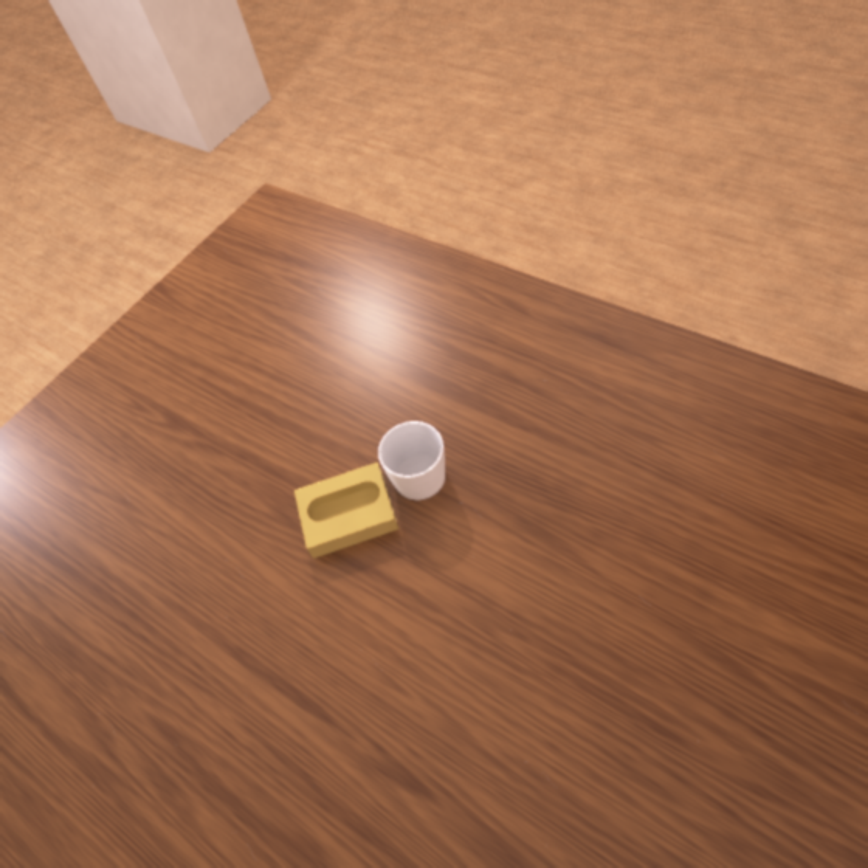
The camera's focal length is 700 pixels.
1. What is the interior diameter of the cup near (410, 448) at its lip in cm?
5.8
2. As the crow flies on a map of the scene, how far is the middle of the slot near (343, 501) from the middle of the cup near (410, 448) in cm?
7.8
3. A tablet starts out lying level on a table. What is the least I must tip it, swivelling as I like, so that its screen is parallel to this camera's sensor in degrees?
34
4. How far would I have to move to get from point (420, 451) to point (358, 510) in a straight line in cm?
9.1
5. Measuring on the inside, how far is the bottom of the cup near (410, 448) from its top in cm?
5.1
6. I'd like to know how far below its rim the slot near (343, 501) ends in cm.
1.3
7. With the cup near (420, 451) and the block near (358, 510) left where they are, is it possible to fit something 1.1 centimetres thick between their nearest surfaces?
Nope
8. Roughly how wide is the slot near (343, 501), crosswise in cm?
2.7
